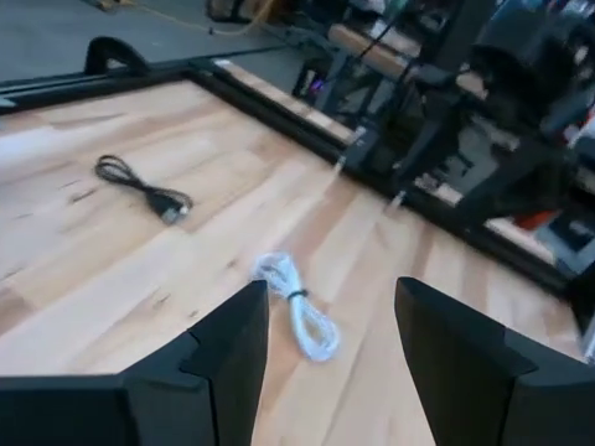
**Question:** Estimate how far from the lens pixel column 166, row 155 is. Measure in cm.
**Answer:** It's roughly 49.0cm from the lens.

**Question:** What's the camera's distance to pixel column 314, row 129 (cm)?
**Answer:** That's 70.5cm.

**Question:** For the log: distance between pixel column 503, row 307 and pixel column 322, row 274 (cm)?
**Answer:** My estimate is 27.1cm.

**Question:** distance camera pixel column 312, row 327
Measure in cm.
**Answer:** It's 36.6cm away.

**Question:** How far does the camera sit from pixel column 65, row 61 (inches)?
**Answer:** Depth: 88.7in.

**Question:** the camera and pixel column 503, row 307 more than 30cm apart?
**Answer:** Yes

